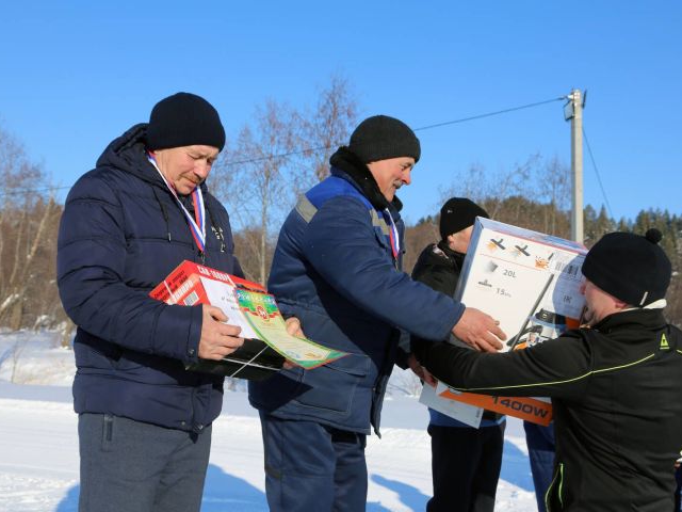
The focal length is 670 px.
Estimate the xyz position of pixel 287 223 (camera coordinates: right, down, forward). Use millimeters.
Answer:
(-217, -131, 2720)

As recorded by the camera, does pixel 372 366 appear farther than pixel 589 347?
Yes

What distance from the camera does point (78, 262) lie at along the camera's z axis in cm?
213

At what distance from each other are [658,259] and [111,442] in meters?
1.95

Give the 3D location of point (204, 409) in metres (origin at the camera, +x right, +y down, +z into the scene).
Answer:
(-0.50, 0.56, 2.47)

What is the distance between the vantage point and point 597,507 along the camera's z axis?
228 cm

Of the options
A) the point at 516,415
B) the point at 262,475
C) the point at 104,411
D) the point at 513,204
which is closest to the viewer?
the point at 104,411

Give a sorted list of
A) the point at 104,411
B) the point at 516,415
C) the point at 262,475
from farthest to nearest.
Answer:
1. the point at 262,475
2. the point at 516,415
3. the point at 104,411

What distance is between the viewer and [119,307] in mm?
2086

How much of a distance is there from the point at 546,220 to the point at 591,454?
2157 centimetres

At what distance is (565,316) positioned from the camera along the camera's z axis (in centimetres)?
256

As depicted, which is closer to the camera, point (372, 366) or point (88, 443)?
point (88, 443)

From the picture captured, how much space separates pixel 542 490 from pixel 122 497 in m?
2.74

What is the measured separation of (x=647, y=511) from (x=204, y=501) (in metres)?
4.16

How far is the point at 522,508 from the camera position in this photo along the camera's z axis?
548cm

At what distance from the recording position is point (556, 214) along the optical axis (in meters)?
23.6

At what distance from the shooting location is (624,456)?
2268 millimetres

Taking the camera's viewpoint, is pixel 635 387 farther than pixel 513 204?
No

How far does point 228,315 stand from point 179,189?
60 cm

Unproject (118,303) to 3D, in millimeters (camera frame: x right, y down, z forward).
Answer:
(-685, 146, 2090)

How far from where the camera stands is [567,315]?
8.40 feet

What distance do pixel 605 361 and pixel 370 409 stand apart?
38.3 inches

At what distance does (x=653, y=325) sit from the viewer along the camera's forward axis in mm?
2303
